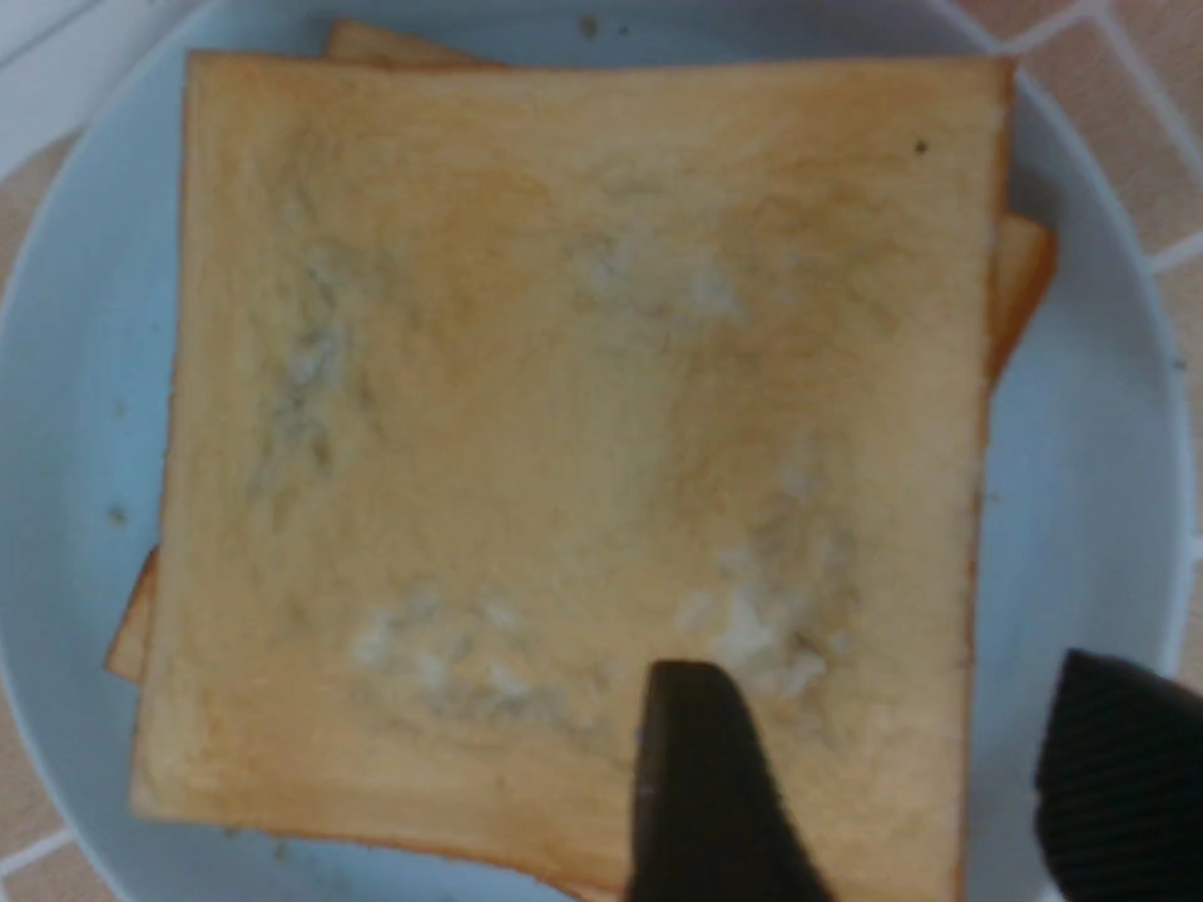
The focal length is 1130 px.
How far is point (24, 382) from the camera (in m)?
0.203
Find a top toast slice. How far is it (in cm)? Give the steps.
Location: (565, 415)
Edges: (171, 397), (979, 505)
Span in pixels = √((979 − 171)² + (505 − 397)²) = 815 px
Actual span ≈ 11.3 cm
Depth = focal length × actual span ÷ span in pixels = 1130 × 11.3 ÷ 815 = 15.7 cm
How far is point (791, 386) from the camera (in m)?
0.152
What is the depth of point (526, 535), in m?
0.160
